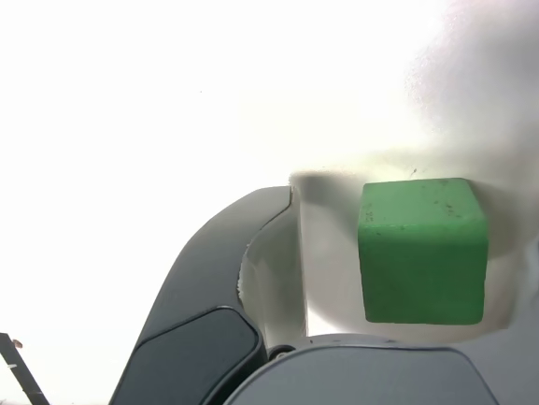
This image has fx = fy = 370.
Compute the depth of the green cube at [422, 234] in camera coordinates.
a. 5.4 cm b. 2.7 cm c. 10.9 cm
c
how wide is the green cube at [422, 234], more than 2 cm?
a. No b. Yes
b
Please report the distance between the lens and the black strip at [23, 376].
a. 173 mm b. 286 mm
b
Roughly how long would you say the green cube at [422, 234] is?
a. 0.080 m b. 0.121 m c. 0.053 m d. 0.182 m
c
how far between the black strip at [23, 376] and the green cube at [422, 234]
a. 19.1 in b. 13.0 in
b
